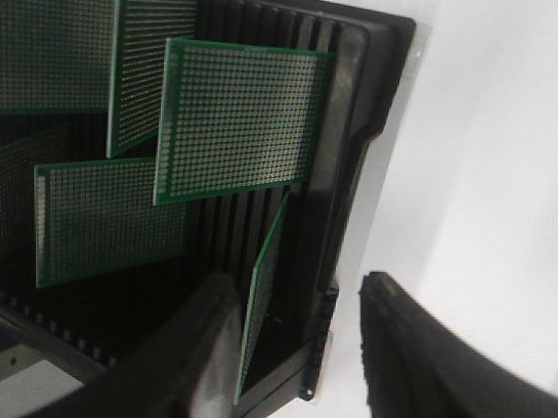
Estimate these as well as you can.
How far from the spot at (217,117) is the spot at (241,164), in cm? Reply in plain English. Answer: The direct distance between the spot at (241,164) and the spot at (217,117) works out to 2.4 cm.
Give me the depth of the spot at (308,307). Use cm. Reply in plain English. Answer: The spot at (308,307) appears at a camera distance of 25.6 cm.
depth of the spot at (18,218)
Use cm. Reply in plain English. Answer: The distance between the lens and the spot at (18,218) is 26.9 cm.
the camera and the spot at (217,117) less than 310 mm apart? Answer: yes
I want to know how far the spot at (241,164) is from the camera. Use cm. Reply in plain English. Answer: Along the camera's viewing axis, the spot at (241,164) is 20.4 cm out.
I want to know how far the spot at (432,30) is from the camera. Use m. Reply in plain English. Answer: The spot at (432,30) sits 0.222 m from the camera.
